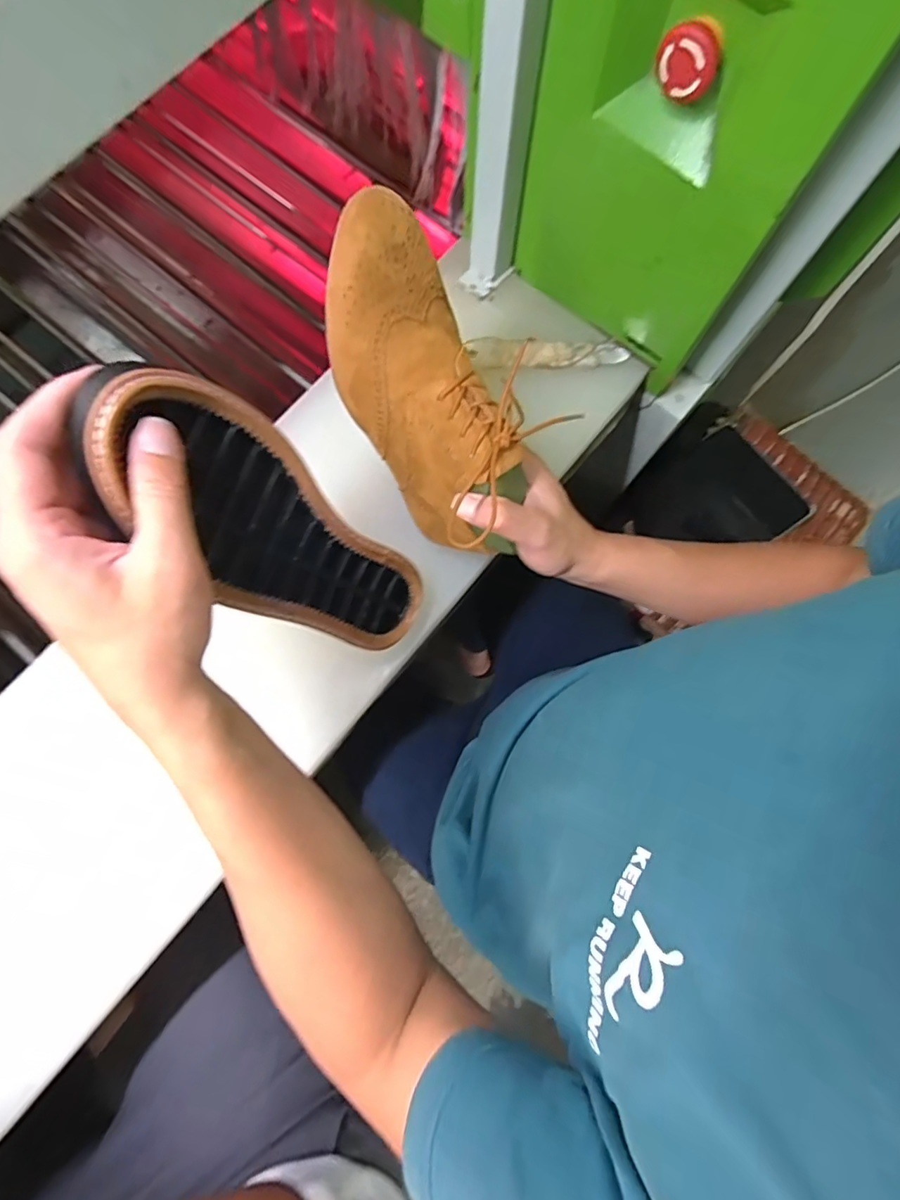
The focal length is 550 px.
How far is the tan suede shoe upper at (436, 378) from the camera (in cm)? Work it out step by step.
Endpoints: (363, 189), (505, 545)
Actual size: about 25.5 cm
Size in the image = sqrt((505 - 363)^2 + (545 - 189)^2) = 383 px
Depth = focal length * actual size / size in the image = 550 * 25.5 / 383 = 36.6 cm
